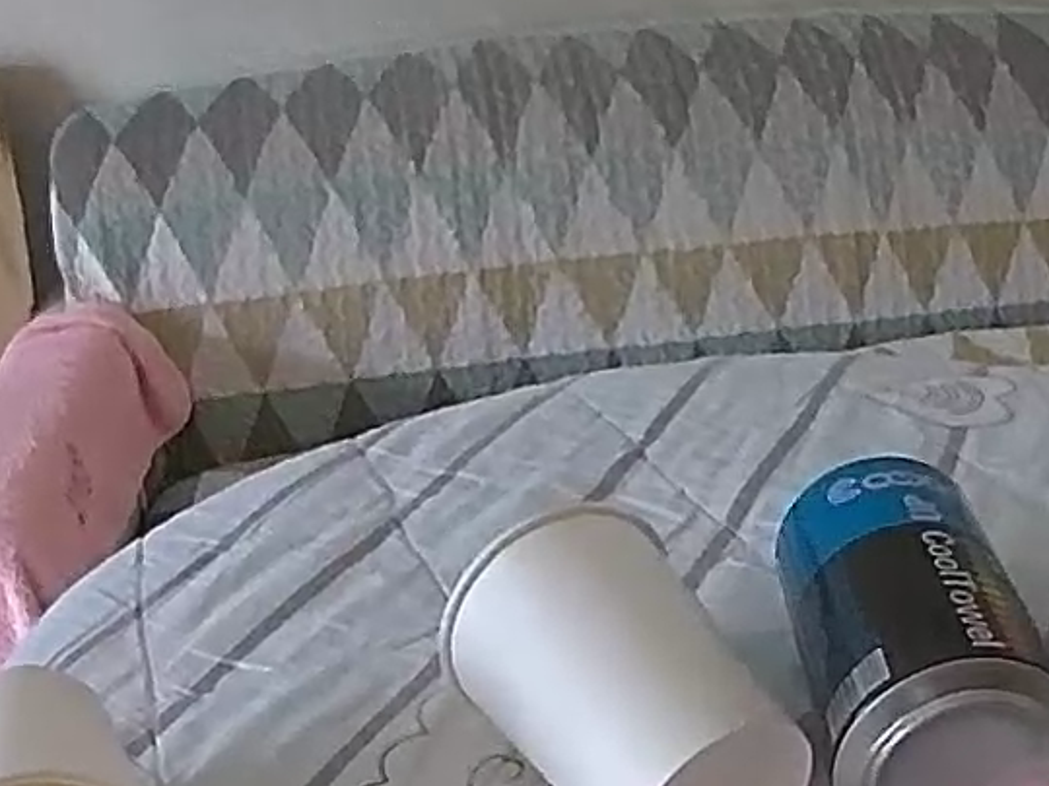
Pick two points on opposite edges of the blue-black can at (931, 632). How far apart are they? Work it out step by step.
True size ~ 5.9 cm
Endpoints: (810, 698), (1015, 587)
Apparent size = sqrt((1015 - 810)**2 + (698 - 587)**2) = 233 px
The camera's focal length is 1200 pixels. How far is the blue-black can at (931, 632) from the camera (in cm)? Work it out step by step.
Distance from the camera = focal length * true size / apparent size = 1200 * 5.9 / 233 = 30.4 cm
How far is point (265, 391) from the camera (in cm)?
130.9
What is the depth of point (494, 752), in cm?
33.5
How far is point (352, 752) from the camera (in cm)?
33.6
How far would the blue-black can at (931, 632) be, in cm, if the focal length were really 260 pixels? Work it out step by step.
Distance from the camera = focal length * true size / apparent size = 260 * 5.9 / 233 = 6.6 cm
